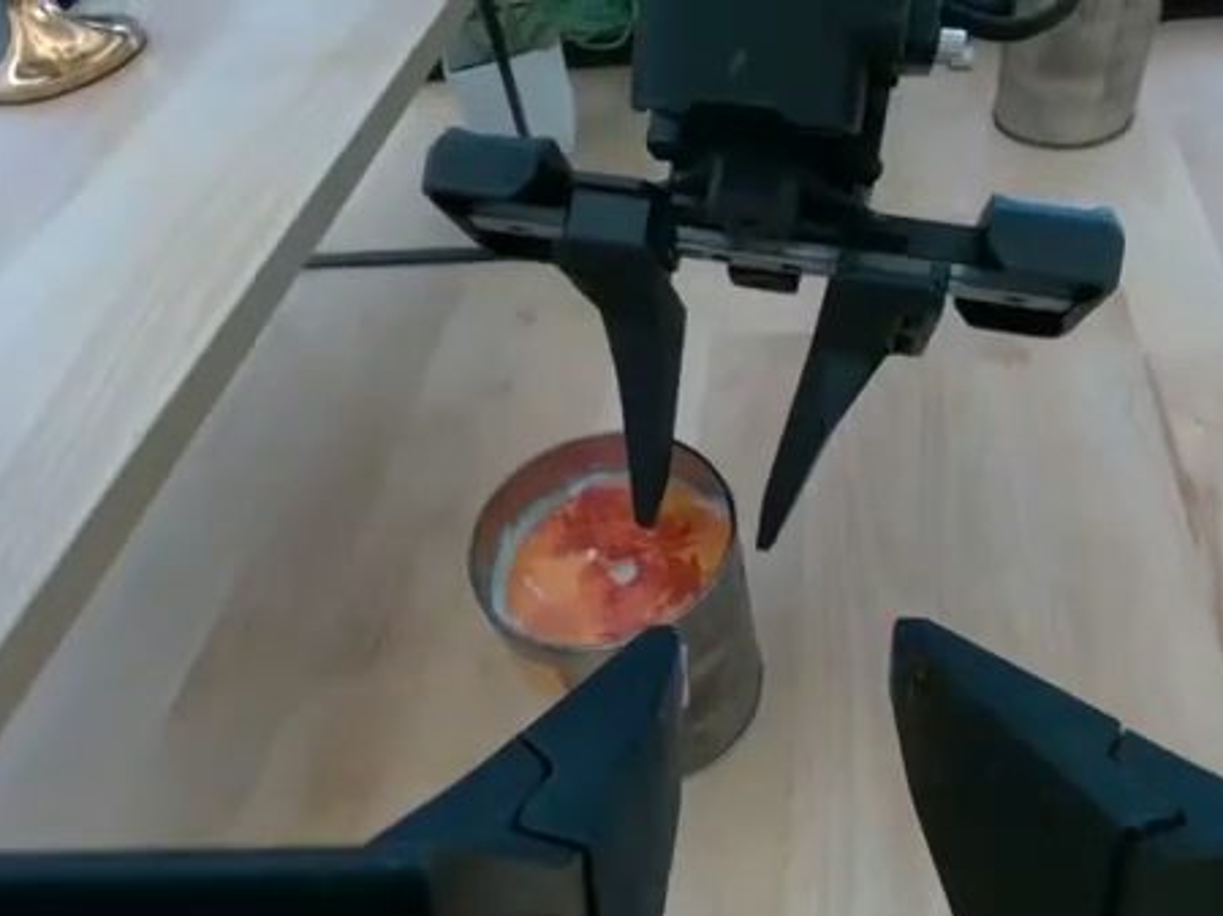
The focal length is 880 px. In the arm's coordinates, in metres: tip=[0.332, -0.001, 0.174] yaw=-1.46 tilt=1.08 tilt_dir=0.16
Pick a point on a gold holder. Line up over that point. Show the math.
Gold holder: at (72, 50)
Going straight down, the gripper lands: below the picture
Error right in the picture ≈ -0.253 m
Error up in the picture ≈ 0.294 m
Picture right, in the arm's axes = (cos(yaw), sin(yaw)) = (cos(-1.46), sin(-1.46)) = (0.111, -0.994)
Picture up, in the arm's axes = (-sin(yaw), cos(yaw)) = (0.994, 0.111)
Move = error right × picture right + error up × picture up = -0.253 × (0.111, -0.994) + 0.294 × (0.994, 0.111) = (0.264, 0.284) m
New position = tip + move = (0.332, -0.001) + (0.264, 0.284) = (0.596, 0.283) m
Length of the move = √(0.264² + 0.284²) = 0.388 m
Lined up before the move (within 0.02 m)? 0.388 ≥ 0.02, so no
